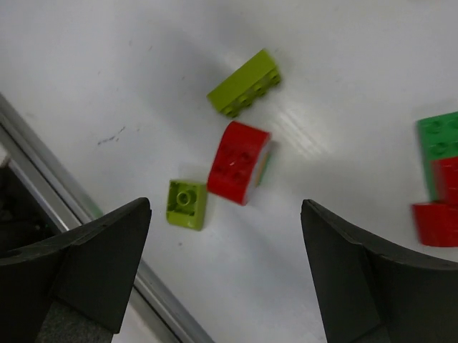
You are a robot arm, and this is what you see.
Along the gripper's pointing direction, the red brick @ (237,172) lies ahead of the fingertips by 2 in.
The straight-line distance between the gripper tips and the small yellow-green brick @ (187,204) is 5 in.
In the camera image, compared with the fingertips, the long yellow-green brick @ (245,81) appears higher.
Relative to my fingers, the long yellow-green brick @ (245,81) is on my right.
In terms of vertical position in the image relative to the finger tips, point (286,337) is further down.
